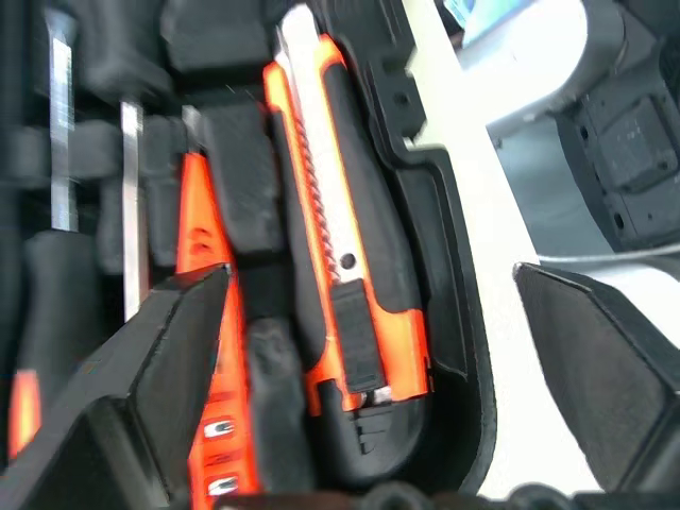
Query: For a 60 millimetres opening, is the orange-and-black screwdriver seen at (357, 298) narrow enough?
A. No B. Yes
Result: B
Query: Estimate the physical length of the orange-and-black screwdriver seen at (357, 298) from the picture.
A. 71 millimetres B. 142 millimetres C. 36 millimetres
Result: B
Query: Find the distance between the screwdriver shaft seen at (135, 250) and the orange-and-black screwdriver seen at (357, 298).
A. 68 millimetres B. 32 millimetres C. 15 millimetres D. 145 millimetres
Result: A
